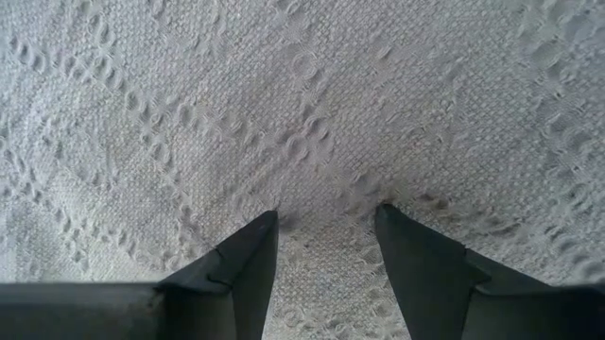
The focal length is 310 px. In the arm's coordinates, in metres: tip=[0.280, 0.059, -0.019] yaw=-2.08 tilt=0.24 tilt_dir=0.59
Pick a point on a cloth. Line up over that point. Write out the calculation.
Cloth: pixel (202, 112)
Spot straight below the gripper: (333, 226)
Error right in the image: about -0.043 m
Error up in the image: about 0.040 m
Image right, in the arm's axes = (cos(yaw), sin(yaw)) = (cos(-2.08), sin(-2.08)) = (-0.487, -0.873)
Image up, in the arm's axes = (-sin(yaw), cos(yaw)) = (0.873, -0.487)
Move = error right * image right + error up * image up = -0.043 * (-0.487, -0.873) + 0.040 * (0.873, -0.487) = (0.056, 0.018) m
New position = tip + move = (0.280, 0.059) + (0.056, 0.018) = (0.336, 0.077) m
Distance to move = sqrt(0.056^2 + 0.018^2) = 0.059 m
Lined up before the move (within 0.02 m)? 0.059 >= 0.02, so no
